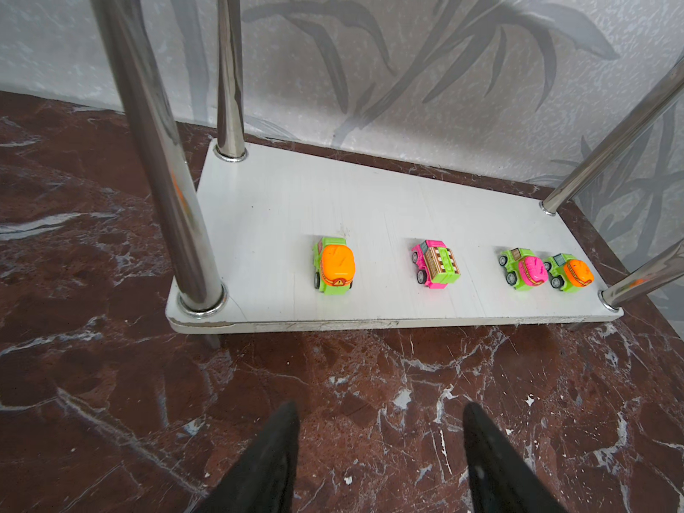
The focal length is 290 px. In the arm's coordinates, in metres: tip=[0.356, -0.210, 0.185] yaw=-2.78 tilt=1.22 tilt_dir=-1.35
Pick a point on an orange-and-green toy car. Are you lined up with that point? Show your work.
Orange-and-green toy car: at (570, 271)
Spot straight below the gripper: (299, 483)
Error right in the picture ≈ 0.264 m
Error up in the picture ≈ 0.183 m
Picture right, in the arm's axes = (cos(yaw), sin(yaw)) = (cos(-2.78), sin(-2.78)) = (-0.935, -0.354)
Picture up, in the arm's axes = (-sin(yaw), cos(yaw)) = (0.354, -0.935)
Move = error right * picture right + error up * picture up = 0.264 * (-0.935, -0.354) + 0.183 * (0.354, -0.935) = (-0.182, -0.265) m
Target = tip + move = (0.356, -0.210) + (-0.182, -0.265) = (0.174, -0.475) m
Length of the move = sqrt((-0.182)^2 + (-0.265)^2) = 0.321 m
Lined up (within 0.02 m)? 0.321 >= 0.02, so no
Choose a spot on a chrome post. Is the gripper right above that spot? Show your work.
Chrome post: at (119, 16)
Spot straight below the gripper: (299, 483)
Error right in the picture ≈ -0.096 m
Error up in the picture ≈ 0.072 m
Picture right, in the arm's axes = (cos(yaw), sin(yaw)) = (cos(-2.78), sin(-2.78)) = (-0.935, -0.354)
Picture up, in the arm's axes = (-sin(yaw), cos(yaw)) = (0.354, -0.935)
Move = error right * picture right + error up * picture up = -0.096 * (-0.935, -0.354) + 0.072 * (0.354, -0.935) = (0.115, -0.033) m
Target = tip + move = (0.356, -0.210) + (0.115, -0.033) = (0.471, -0.243) m
Length of the move = sqrt(0.115^2 + (-0.033)^2) = 0.120 m
Lined up (within 0.02 m)? 0.120 >= 0.02, so no
